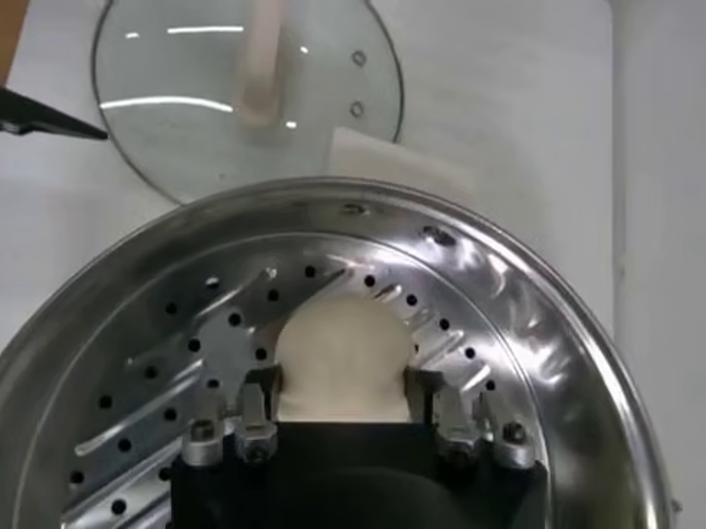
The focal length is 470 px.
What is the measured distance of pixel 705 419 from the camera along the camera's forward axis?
411mm

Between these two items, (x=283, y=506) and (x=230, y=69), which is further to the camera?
(x=230, y=69)

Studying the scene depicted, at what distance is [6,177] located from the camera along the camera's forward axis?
0.36 m

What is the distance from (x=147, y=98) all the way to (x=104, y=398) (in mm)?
281

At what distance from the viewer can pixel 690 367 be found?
419mm

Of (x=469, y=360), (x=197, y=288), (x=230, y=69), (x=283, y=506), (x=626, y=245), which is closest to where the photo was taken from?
(x=283, y=506)

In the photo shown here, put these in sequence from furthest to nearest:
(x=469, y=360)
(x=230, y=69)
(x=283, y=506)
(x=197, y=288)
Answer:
(x=230, y=69), (x=469, y=360), (x=197, y=288), (x=283, y=506)

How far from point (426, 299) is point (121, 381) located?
164 mm

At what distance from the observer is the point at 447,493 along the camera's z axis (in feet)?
0.44

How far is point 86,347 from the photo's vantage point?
0.693 ft

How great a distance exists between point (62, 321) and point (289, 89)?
0.974 feet

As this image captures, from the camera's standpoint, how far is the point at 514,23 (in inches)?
20.55

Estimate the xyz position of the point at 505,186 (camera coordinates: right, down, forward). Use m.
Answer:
(0.151, -0.078, 0.481)

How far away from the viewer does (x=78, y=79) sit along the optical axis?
0.39 m

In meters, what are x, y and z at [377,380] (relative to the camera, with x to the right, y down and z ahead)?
(0.011, 0.056, 0.230)

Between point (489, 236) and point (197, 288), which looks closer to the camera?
point (489, 236)

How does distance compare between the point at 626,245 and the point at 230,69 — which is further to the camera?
the point at 626,245

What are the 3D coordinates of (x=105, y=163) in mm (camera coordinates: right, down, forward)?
(-211, -86, 387)

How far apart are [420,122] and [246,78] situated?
0.18 metres

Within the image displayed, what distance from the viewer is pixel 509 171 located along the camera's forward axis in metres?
0.48

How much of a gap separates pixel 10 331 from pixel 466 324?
1.109 ft

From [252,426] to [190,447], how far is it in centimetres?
2.0

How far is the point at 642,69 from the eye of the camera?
52.5 cm
